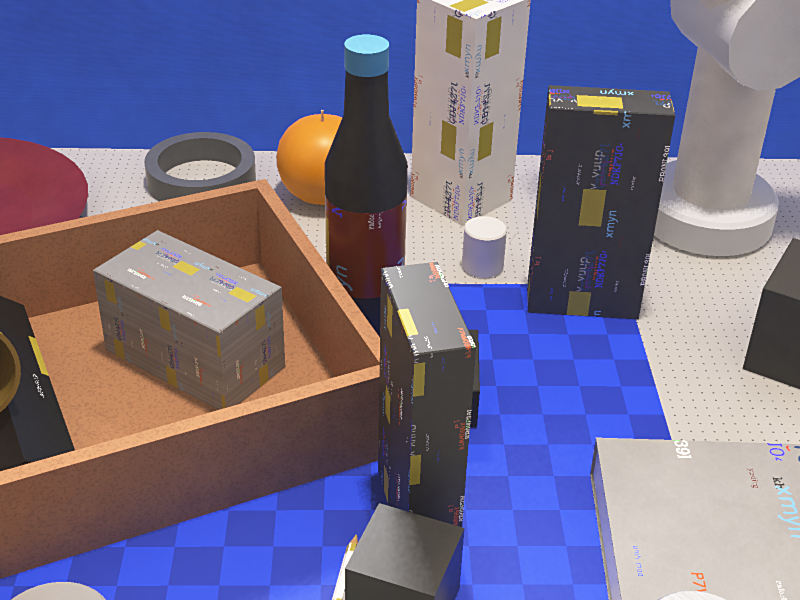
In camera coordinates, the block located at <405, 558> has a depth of 67 centimetres.
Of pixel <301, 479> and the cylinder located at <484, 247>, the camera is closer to pixel <301, 479>.
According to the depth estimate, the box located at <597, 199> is 88 centimetres from the camera.
